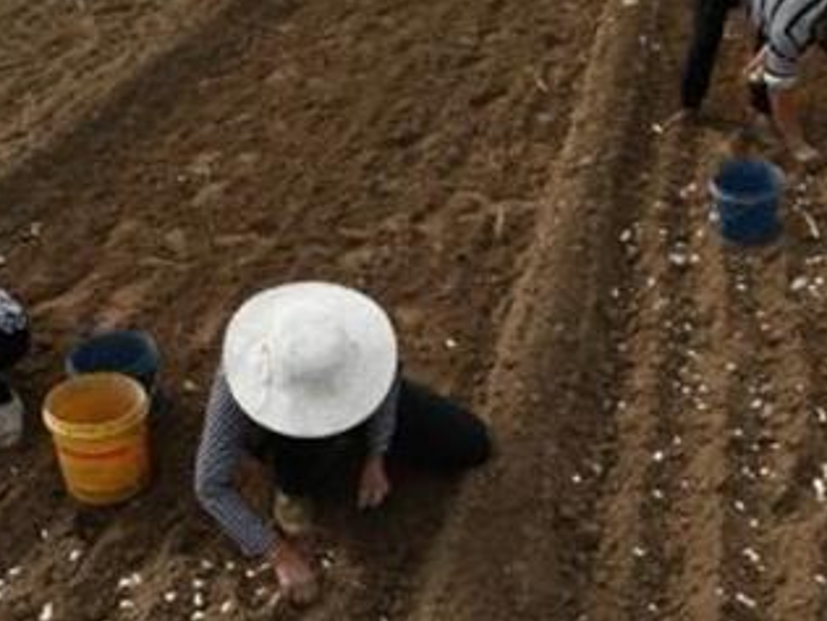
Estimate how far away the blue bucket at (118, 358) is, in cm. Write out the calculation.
Opposite edges: (67, 354), (158, 375)
Real size ≈ 34.8 cm
Size in pixels = √((158 − 67)² + (375 − 354)²) = 93 px
Focal length ≈ 1510 px
Depth = focal length × real size / size in pixels = 1510 × 34.8 / 93 = 565.0 cm
